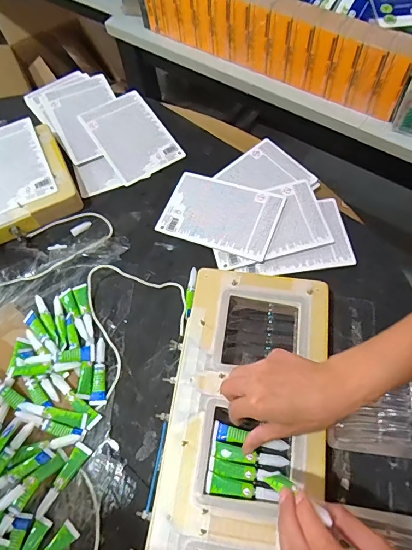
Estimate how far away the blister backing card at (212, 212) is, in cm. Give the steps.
Edge pixels: (169, 199), (273, 233)
True size ≈ 16.5 cm
Apparent size = √((273 − 169)² + (233 − 199)²) = 109 px
Focal length ≈ 390 px
Depth = focal length × true size ÷ apparent size = 390 × 16.5 ÷ 109 = 59.0 cm
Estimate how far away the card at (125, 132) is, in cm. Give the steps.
Edge pixels: (108, 102), (157, 171)
True size ≈ 14.4 cm
Apparent size = √((157 − 108)² + (171 − 102)²) = 85 px
Depth = focal length × true size ÷ apparent size = 390 × 14.4 ÷ 85 = 66.1 cm
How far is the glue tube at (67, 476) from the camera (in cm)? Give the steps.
Edge pixels: (84, 444), (39, 519)
True size ≈ 9.8 cm
Apparent size = √((84 − 39)² + (519 − 444)²) = 87 px
Depth = focal length × true size ÷ apparent size = 390 × 9.8 ÷ 87 = 43.9 cm
